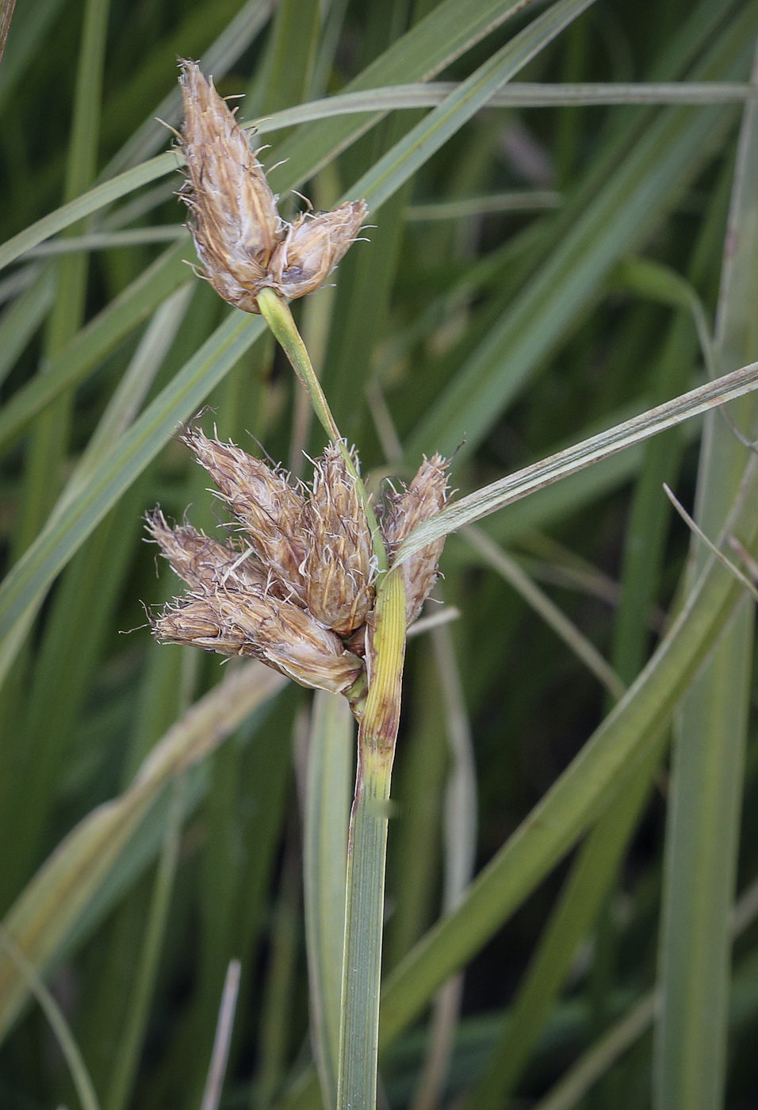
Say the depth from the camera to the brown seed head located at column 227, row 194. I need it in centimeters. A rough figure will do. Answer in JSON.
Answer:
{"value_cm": 11}
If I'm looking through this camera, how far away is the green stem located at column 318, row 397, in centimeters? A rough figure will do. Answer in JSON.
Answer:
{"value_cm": 10}
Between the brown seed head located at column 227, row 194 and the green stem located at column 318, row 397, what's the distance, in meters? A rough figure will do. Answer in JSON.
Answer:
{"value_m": 0.02}
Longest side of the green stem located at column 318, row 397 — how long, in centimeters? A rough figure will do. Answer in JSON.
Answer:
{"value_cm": 3}
